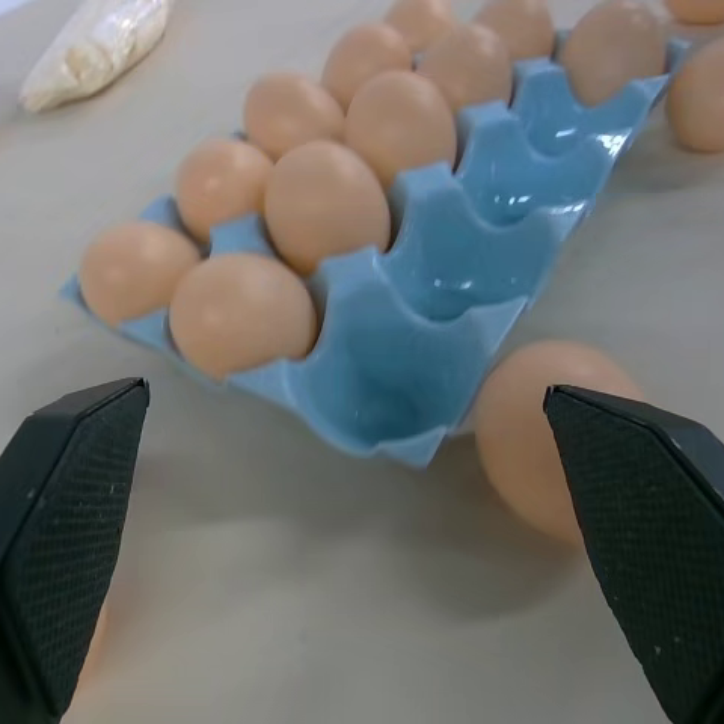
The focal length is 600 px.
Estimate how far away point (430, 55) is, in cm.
24.2
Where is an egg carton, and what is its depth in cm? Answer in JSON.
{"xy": [418, 315], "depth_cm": 17.4}
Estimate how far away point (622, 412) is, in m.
0.08
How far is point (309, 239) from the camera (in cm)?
18.5
